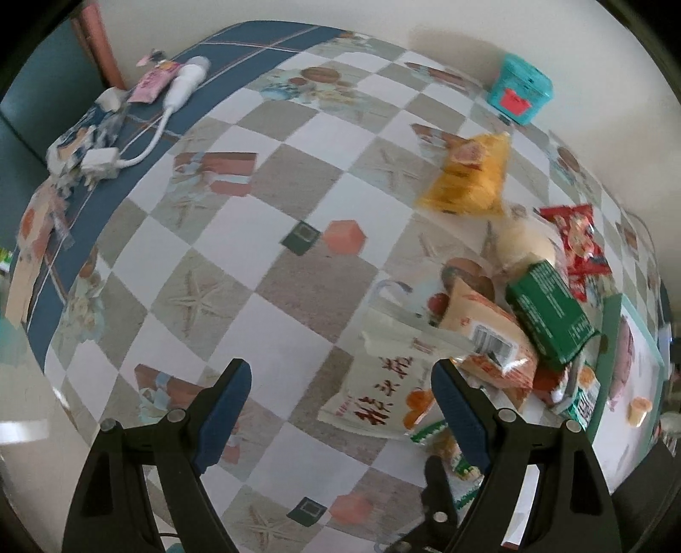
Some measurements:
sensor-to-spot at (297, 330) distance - 6.7 inches
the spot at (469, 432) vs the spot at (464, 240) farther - the spot at (464, 240)
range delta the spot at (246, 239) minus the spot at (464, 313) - 1.2 inches
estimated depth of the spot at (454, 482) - 5.8 inches
